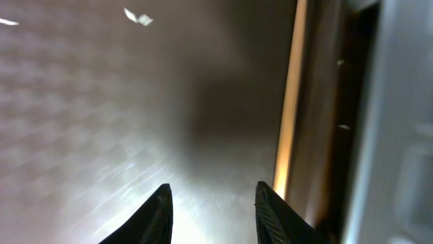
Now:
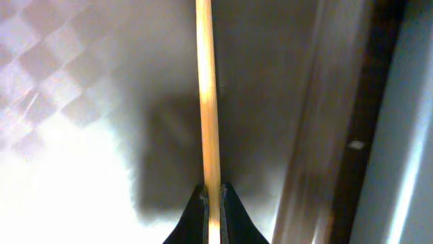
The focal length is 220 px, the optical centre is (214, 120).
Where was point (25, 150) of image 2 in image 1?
[124, 125]
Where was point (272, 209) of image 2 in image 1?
[283, 169]
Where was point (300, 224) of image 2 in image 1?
[303, 178]
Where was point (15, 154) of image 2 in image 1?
[118, 128]
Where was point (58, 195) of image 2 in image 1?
[142, 155]
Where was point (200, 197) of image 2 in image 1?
on the gripper
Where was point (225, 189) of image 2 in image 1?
on the gripper
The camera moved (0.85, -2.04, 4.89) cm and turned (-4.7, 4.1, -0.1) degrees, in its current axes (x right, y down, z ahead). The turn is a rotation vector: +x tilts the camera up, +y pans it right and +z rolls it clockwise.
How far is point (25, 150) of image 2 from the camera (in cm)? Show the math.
Match in image 1: (124, 125)
Lens distortion: small
Corrected for the turn = (124, 125) rotated by (4.7, -4.1, 0.1) degrees = (105, 107)
Disparity in x = 105 - 25 = 80 px
Pixels from centre = 105 - 214 = -109 px
Depth = (focal length * move right - pixels from centre * move ahead) / disparity = (220 * 0.85 - (-109) * 4.89) / 80 = (187 - (-533.01)) / 80 = 720.01 / 80 = 9.0 cm
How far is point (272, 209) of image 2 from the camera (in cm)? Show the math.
Match in image 1: (283, 169)
Lens distortion: small
Corrected for the turn = (283, 169) rotated by (4.7, -4.1, 0.1) degrees = (265, 150)
Disparity in y = 150 - 209 = -59 px
Pixels from centre = 150 - 120 = 30 px
Depth = (focal length * move down - pixels from centre * move ahead) / disparity = (220 * (-2.04) - 30 * 4.89) / (-59) = (-448.8 - 146.7) / (-59) = -595.5 / (-59) = 10.1 cm
